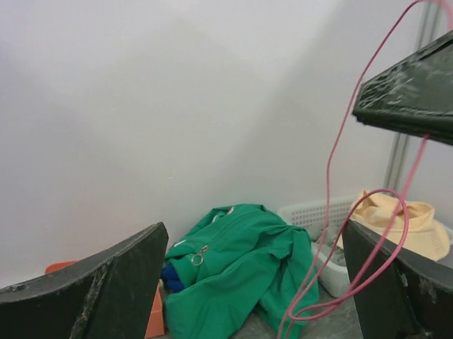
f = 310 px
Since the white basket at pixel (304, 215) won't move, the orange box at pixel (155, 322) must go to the right in the image to meet it.
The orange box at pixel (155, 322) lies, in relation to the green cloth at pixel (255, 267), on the left side of it in the image.
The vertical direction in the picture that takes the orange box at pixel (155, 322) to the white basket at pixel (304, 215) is up.
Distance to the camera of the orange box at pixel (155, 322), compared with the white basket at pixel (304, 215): closer.
